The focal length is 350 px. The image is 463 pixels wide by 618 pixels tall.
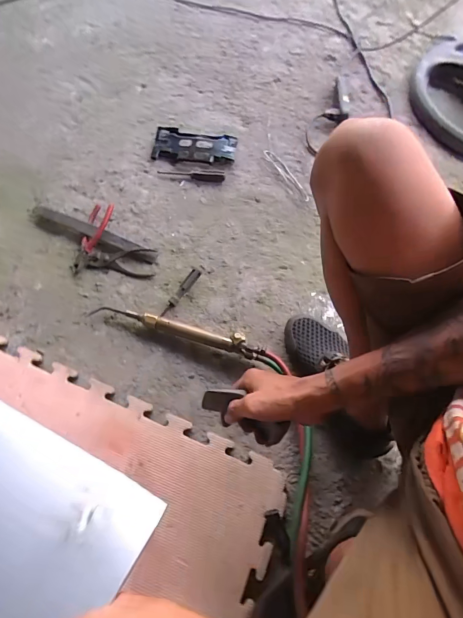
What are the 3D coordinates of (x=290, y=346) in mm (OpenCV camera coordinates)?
(112, 71, 663)

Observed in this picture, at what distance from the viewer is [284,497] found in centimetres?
57.0

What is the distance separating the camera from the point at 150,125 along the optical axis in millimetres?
922

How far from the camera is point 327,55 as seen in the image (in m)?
1.06

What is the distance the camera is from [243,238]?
79.8 centimetres

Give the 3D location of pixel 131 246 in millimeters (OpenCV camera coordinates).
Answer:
(-220, -139, 775)

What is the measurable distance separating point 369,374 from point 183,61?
1.08m

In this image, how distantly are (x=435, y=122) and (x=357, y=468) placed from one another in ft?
2.99

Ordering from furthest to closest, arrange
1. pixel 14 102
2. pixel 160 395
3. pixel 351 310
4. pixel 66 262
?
pixel 14 102
pixel 66 262
pixel 160 395
pixel 351 310

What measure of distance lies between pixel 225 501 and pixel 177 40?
4.128ft

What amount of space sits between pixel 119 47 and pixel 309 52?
0.58 meters

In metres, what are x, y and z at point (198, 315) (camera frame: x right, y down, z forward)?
(-0.069, 0.014, 0.722)

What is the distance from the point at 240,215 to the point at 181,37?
2.273 ft

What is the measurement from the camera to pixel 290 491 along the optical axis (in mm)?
593

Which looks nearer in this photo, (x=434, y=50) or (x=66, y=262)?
(x=66, y=262)

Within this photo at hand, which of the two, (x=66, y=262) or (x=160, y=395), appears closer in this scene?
(x=160, y=395)

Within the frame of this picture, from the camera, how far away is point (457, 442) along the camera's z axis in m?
0.31

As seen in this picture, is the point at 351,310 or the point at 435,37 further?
the point at 435,37

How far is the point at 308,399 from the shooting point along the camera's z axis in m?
0.39

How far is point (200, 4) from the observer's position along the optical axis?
3.753 ft

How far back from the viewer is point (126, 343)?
701 millimetres

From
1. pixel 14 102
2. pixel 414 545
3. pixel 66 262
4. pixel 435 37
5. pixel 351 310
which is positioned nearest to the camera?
pixel 414 545

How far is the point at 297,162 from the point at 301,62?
383 mm
